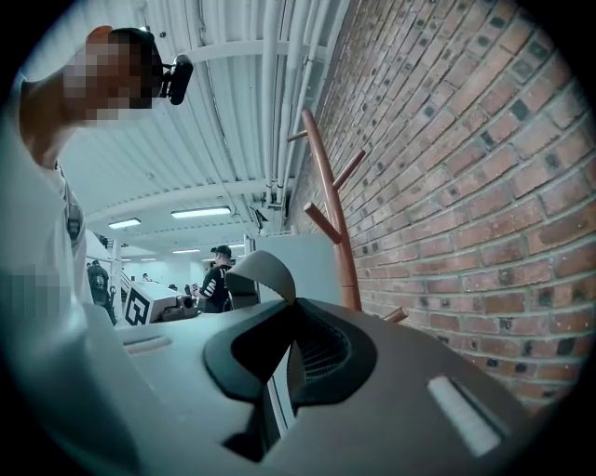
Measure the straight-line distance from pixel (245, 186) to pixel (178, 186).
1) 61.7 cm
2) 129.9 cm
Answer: 2
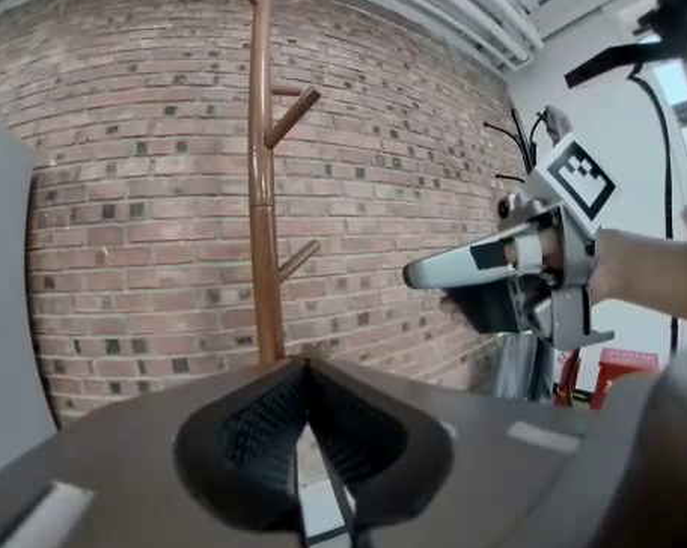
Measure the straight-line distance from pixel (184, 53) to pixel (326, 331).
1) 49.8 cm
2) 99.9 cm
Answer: 2
